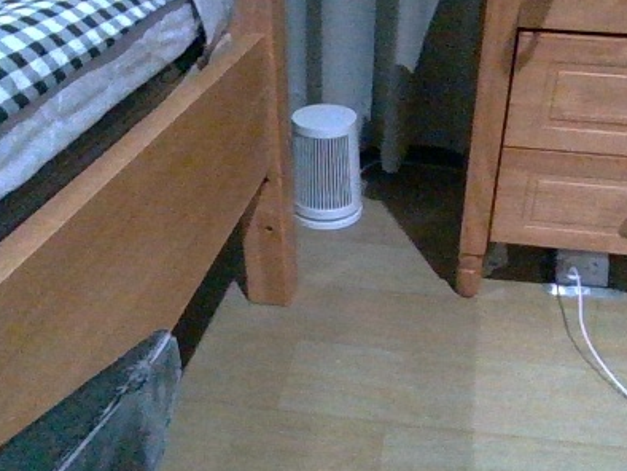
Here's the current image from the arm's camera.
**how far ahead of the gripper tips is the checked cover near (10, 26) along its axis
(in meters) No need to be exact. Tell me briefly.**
Roughly 0.28m.

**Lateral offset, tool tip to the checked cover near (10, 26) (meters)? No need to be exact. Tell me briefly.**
0.21m to the left, more or less.

